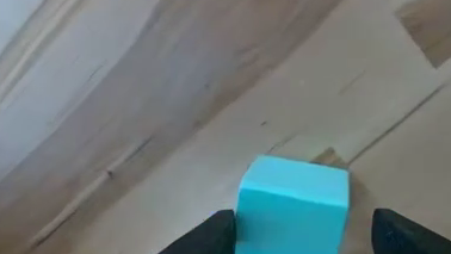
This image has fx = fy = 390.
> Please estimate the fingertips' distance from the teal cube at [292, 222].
0.7 cm
